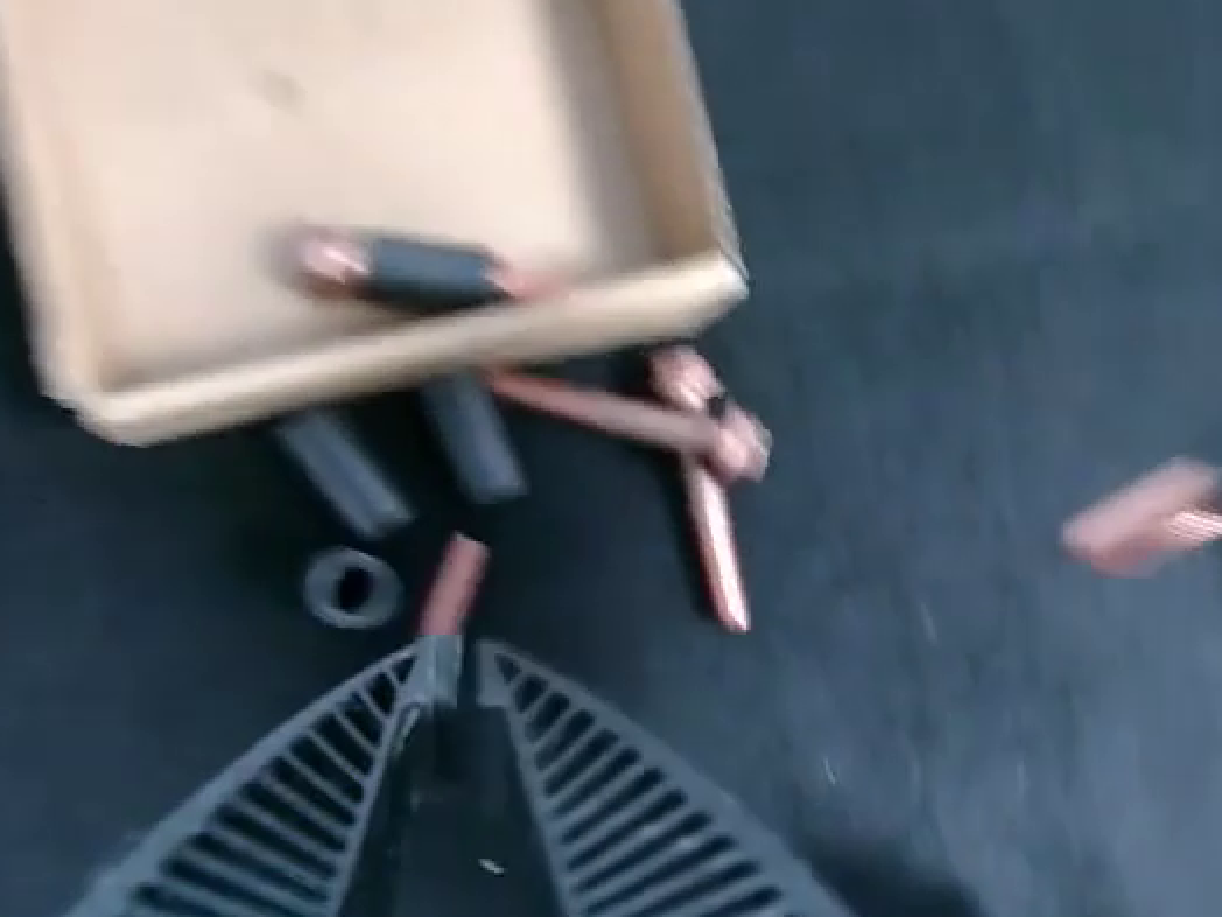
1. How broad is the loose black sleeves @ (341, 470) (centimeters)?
1.6 cm.
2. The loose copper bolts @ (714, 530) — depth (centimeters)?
28.5 cm.
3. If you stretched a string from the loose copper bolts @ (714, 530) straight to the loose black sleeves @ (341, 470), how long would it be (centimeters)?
10.0 cm.
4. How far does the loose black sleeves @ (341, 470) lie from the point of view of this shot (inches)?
10.3 in.
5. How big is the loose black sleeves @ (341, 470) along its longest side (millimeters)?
37 mm.
